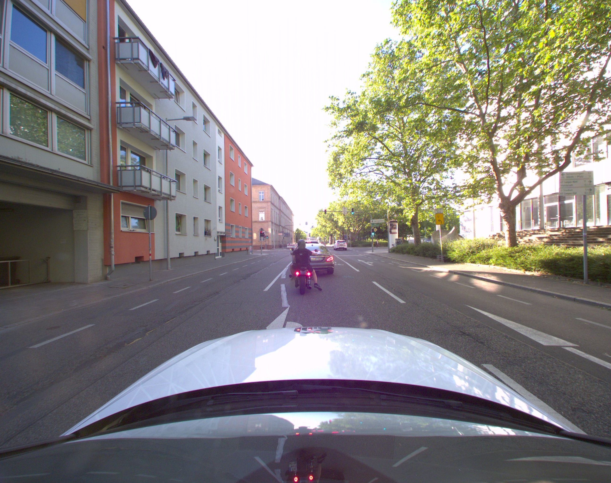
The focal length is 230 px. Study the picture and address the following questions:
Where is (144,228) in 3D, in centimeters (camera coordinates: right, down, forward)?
(-886, -61, 1225)

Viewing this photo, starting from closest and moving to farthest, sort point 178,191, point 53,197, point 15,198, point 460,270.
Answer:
point 15,198 < point 53,197 < point 460,270 < point 178,191

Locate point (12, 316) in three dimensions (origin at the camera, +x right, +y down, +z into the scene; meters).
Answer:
(-6.81, 1.72, 5.23)

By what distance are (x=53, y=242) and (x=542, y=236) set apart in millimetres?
27681

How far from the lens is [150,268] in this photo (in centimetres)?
1220

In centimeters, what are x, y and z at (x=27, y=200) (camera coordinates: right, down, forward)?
(-917, -127, 743)

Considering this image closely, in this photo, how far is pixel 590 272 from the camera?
7.32m

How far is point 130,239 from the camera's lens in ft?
35.0

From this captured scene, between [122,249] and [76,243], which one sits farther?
[122,249]

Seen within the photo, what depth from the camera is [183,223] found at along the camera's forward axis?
15.4m

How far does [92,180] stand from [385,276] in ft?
41.2

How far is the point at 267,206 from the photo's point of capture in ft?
160

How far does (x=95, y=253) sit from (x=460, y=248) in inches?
714

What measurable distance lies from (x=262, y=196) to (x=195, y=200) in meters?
33.2

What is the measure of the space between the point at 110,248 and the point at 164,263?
3.94 metres

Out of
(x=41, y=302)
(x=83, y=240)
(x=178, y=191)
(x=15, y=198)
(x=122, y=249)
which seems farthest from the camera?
(x=178, y=191)

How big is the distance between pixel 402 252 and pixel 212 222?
59.2 feet

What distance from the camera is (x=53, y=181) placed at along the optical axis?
24.4ft

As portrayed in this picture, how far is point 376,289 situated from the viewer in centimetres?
708

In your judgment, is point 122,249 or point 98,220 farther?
point 122,249

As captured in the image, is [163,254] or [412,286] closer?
[412,286]

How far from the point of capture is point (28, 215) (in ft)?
29.8

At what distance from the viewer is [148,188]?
1082 cm
